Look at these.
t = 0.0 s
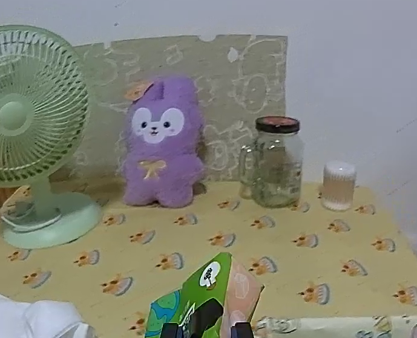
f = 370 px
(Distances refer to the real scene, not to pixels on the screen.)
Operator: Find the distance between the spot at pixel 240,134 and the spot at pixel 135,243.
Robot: Around 29.3 cm
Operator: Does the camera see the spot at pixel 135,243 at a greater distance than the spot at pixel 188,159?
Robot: No
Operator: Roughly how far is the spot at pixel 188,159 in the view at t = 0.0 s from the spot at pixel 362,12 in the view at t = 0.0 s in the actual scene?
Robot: Around 41.7 cm
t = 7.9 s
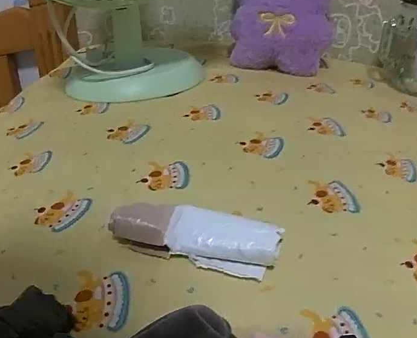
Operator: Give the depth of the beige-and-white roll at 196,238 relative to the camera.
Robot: Around 18.9 cm
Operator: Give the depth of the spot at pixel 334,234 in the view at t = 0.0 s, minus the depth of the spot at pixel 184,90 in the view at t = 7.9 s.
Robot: 10.2 cm
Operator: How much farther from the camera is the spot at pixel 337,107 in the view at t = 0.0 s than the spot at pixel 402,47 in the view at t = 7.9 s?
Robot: 21.9 cm
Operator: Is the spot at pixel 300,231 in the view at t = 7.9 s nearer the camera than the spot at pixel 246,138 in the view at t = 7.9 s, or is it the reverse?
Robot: The spot at pixel 300,231 in the view at t = 7.9 s
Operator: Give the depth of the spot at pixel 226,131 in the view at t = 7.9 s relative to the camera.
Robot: Around 32.5 cm
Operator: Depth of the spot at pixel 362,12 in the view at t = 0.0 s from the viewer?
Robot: Around 59.7 cm
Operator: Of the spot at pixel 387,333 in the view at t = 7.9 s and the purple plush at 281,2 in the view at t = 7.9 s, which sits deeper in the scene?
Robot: The purple plush at 281,2 in the view at t = 7.9 s
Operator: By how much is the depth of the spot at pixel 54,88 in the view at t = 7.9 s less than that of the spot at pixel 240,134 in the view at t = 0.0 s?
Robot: 24.5 cm
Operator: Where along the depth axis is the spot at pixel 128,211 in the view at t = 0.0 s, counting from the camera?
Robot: Around 61.1 cm
